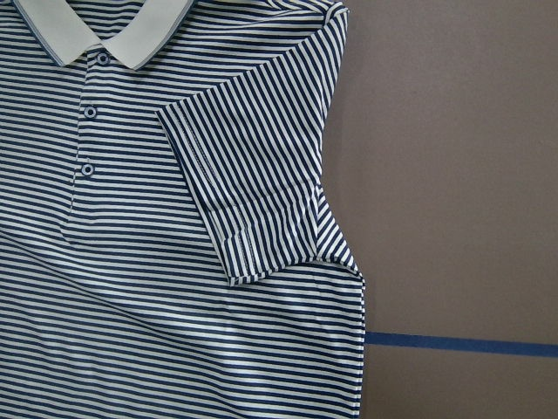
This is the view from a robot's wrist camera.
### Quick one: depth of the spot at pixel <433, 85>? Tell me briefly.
About 0.332 metres from the camera.

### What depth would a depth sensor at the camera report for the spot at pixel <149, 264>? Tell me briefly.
Approximately 0.341 metres.

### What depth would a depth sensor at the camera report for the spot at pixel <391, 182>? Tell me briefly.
Somewhere near 0.330 metres.

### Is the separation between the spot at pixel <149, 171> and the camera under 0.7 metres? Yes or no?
yes

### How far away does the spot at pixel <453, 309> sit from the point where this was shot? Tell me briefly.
Close to 0.317 metres.

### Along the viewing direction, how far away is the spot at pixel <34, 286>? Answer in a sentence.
It's 0.349 metres away.

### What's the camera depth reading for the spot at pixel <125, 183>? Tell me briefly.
Approximately 0.349 metres.

